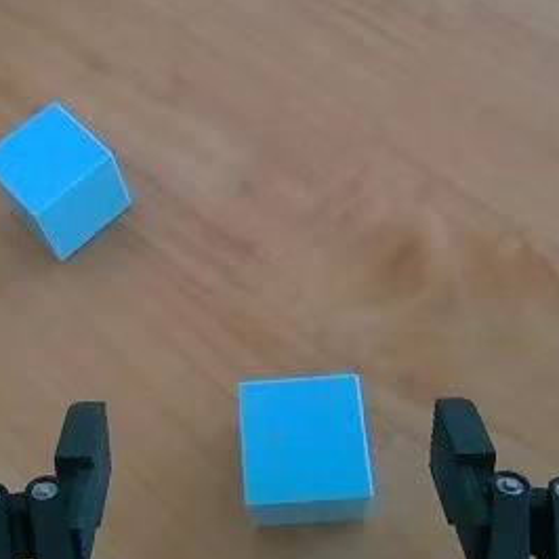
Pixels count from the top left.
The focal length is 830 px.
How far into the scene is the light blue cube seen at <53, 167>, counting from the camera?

24.8 centimetres

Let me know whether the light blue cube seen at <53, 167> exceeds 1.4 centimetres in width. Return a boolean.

true

